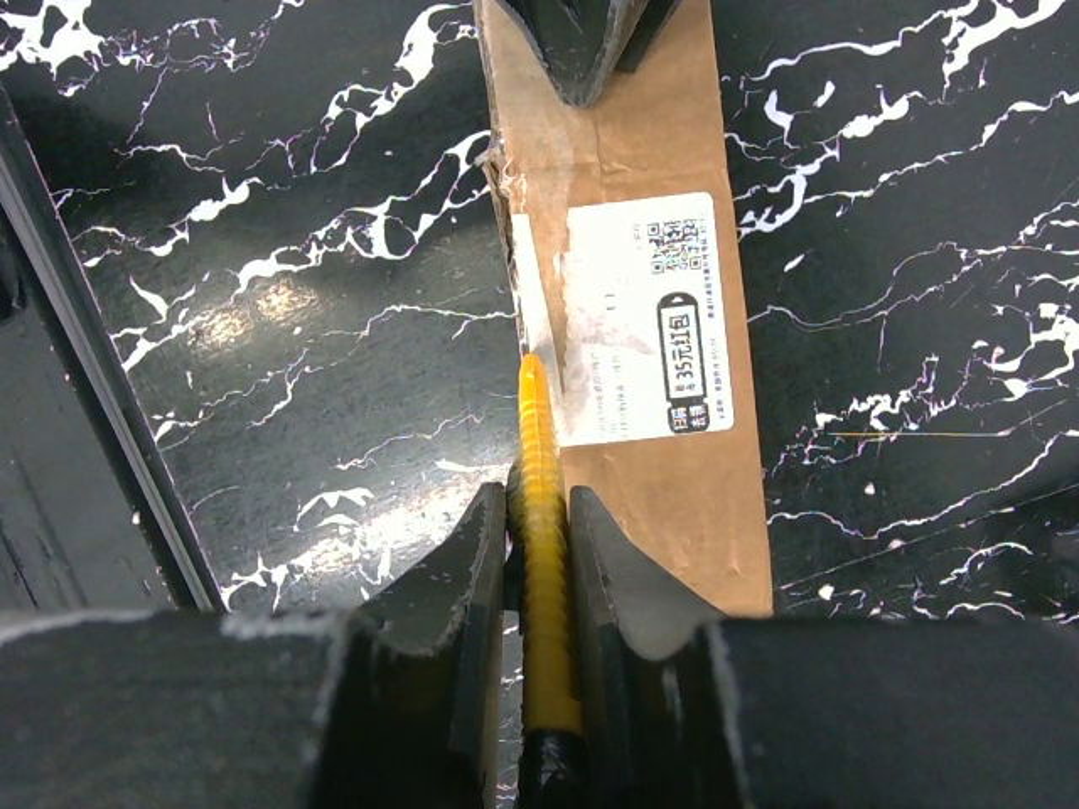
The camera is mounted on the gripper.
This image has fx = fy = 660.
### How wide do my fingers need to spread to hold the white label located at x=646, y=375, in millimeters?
49 mm

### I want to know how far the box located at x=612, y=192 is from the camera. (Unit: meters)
0.208 m

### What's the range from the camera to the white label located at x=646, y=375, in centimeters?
21.1 cm

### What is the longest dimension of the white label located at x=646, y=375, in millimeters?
74 mm

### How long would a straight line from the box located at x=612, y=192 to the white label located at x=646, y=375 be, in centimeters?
5.8 cm

